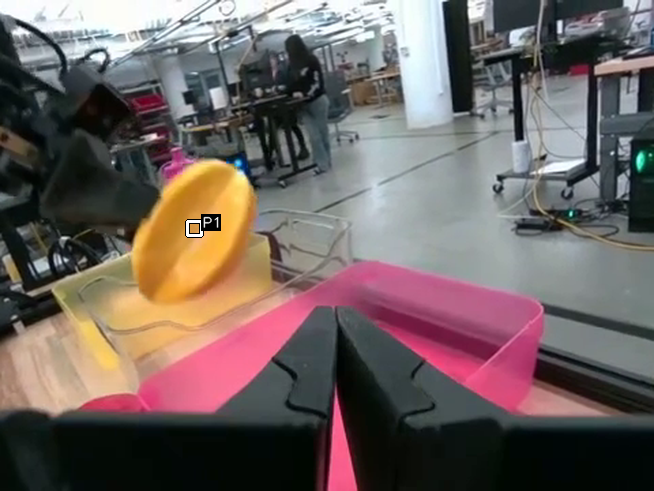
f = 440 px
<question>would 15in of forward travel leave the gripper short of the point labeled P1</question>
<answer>no</answer>
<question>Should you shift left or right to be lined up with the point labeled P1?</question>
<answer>left</answer>
